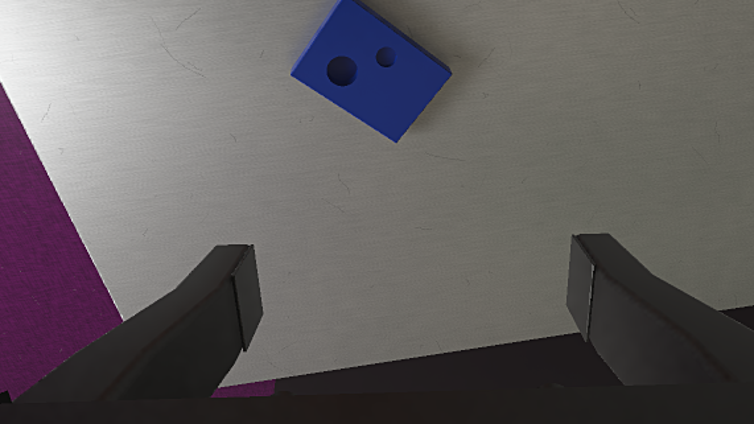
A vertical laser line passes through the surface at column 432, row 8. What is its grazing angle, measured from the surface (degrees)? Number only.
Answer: 90
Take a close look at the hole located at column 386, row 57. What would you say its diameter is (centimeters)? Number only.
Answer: 1
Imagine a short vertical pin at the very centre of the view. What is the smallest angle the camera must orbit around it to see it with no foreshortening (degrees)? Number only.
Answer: 56
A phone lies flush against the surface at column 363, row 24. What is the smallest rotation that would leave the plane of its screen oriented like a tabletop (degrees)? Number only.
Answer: 0
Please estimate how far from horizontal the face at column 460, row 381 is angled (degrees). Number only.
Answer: 90
